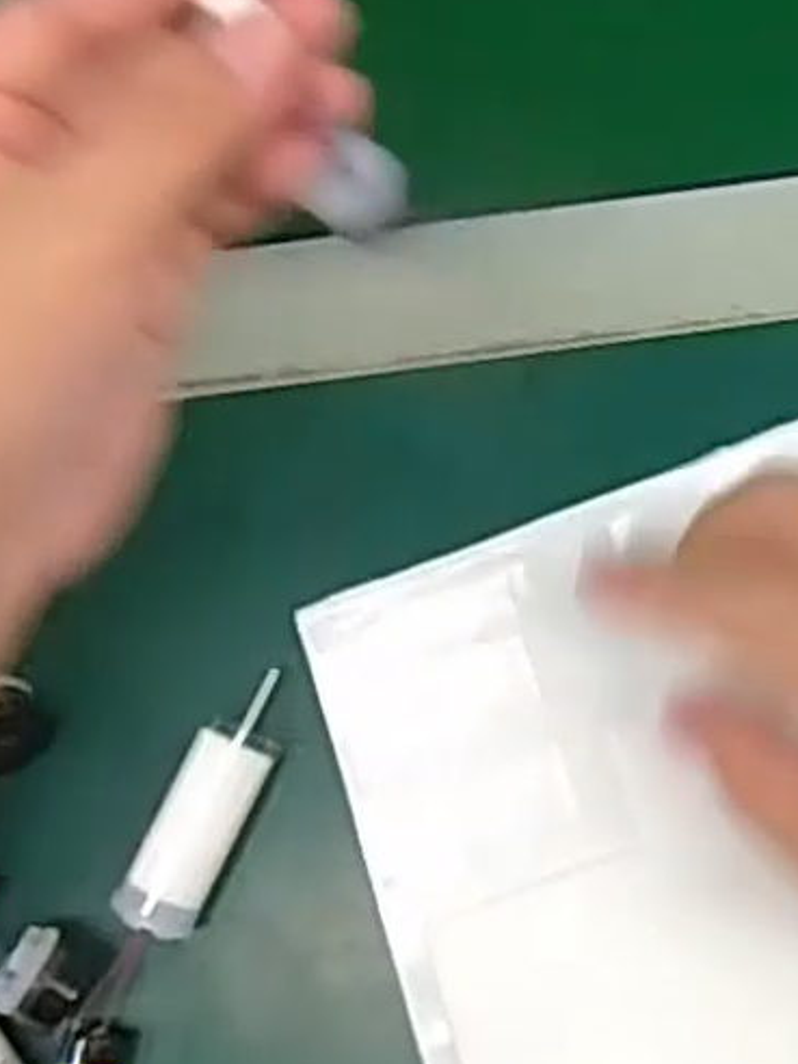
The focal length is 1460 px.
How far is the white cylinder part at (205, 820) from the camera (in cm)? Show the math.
Endpoints: (275, 666), (140, 934)
Actual span ~ 7.4 cm
Span in pixels = sqrt((275 - 140)**2 + (934 - 666)**2) = 300 px
Distance = focal length * actual span / span in pixels = 1460 * 7.4 / 300 = 36.0 cm
